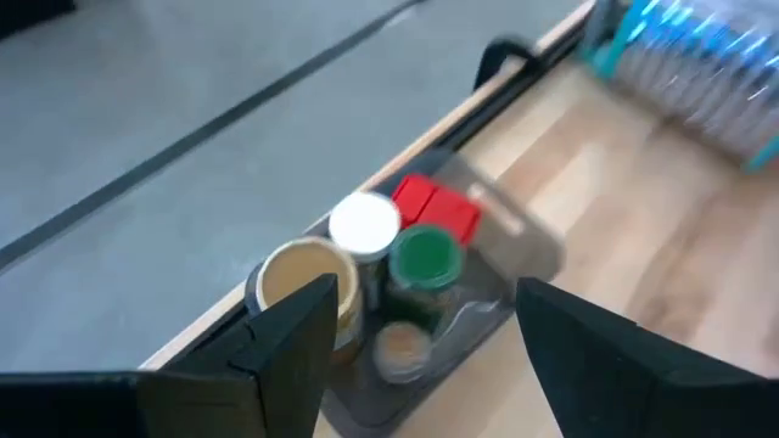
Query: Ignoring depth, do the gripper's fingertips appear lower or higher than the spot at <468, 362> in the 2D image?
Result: higher
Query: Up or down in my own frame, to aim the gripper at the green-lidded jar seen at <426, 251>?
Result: down
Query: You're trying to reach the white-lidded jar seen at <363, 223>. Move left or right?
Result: left
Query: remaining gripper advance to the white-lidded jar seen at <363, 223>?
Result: 14.1cm
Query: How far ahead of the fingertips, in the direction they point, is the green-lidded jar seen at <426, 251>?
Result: 12.8cm
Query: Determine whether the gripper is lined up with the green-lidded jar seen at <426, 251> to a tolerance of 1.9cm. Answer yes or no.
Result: no
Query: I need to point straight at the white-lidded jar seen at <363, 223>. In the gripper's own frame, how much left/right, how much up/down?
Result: 3.0cm to the left, 3.1cm down
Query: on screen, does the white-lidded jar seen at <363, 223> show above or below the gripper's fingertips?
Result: above
